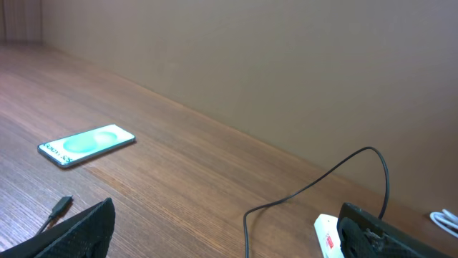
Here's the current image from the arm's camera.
The separation between the fingertips and the phone measures 14.8 in.
